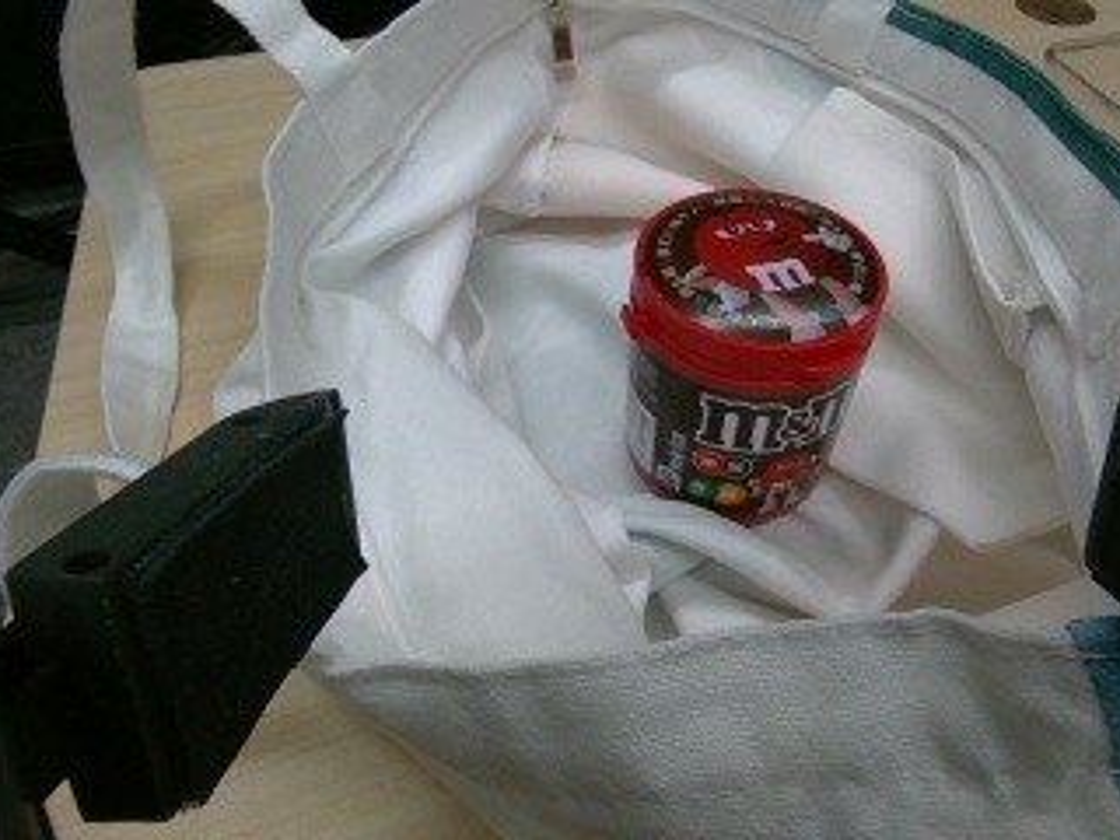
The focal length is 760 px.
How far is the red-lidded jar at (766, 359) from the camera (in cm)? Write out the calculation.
Physical size ≈ 6.0 cm
Endpoints: (622, 311), (851, 388)
Apparent size = √((851 - 622)² + (388 - 311)²) = 242 px
Distance from the camera = focal length × physical size / apparent size = 760 × 6.0 / 242 = 18.8 cm
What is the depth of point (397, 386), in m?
0.20
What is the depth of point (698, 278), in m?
0.18
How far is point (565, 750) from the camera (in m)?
0.11
